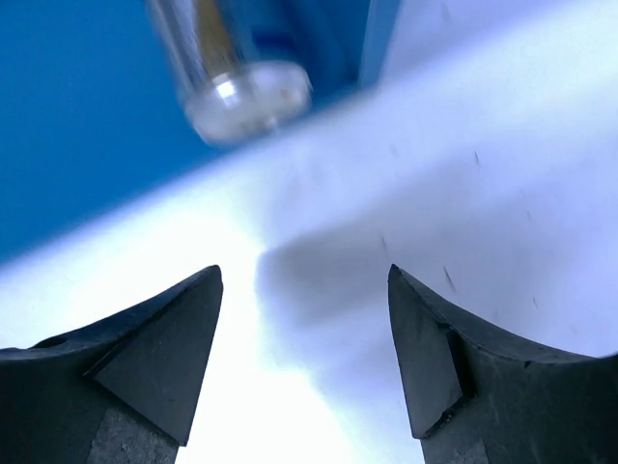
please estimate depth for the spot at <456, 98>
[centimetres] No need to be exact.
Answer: About 19 centimetres.
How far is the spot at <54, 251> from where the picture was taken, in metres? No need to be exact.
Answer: About 0.20 metres.
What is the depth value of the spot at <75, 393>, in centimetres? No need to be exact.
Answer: About 6 centimetres.
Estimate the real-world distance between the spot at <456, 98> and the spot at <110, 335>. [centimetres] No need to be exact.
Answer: About 18 centimetres.
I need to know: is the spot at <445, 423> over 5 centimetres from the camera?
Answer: Yep.
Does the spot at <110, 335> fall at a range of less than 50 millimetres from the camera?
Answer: Nope.
